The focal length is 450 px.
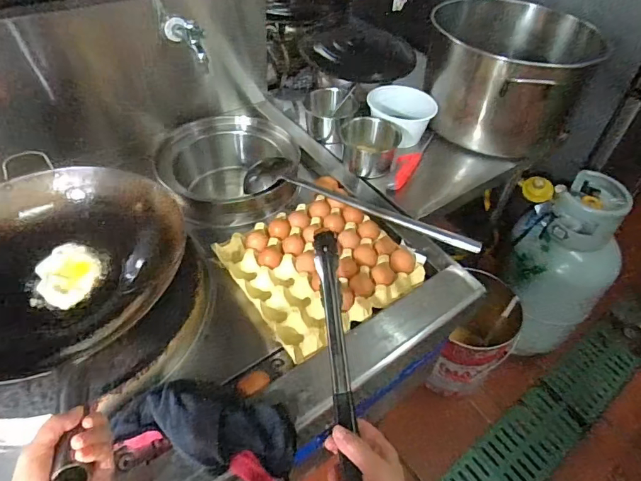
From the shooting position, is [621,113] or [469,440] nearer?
[621,113]

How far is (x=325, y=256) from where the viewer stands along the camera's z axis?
0.616m

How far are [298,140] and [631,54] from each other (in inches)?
34.67

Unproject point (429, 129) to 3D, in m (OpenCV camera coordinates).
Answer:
(0.271, -0.277, 1.096)

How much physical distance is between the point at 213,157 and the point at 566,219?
0.925 meters

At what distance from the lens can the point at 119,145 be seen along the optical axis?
1227 millimetres

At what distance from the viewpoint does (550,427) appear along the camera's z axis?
136.8 cm

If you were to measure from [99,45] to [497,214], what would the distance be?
3.907 ft

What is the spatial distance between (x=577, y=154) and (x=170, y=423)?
1315 millimetres

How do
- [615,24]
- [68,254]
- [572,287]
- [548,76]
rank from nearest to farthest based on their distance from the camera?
[68,254]
[548,76]
[615,24]
[572,287]

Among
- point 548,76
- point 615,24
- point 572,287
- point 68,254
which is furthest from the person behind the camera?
point 572,287

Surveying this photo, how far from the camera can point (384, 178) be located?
990 millimetres

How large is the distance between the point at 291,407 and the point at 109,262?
0.396 metres

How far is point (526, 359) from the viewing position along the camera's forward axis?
4.648 feet

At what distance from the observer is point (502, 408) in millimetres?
1391

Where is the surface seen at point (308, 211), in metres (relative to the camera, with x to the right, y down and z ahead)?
(-0.022, -0.059, 0.906)

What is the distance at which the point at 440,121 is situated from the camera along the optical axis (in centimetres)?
110.8

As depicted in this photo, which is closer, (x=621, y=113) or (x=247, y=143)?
(x=247, y=143)

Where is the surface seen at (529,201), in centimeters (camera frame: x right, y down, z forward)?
(60.2, -11.3, 126.3)

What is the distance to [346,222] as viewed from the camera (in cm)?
90.0

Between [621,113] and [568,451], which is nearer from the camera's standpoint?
[621,113]

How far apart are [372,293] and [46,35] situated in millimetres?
949

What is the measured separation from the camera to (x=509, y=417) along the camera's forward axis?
4.546ft
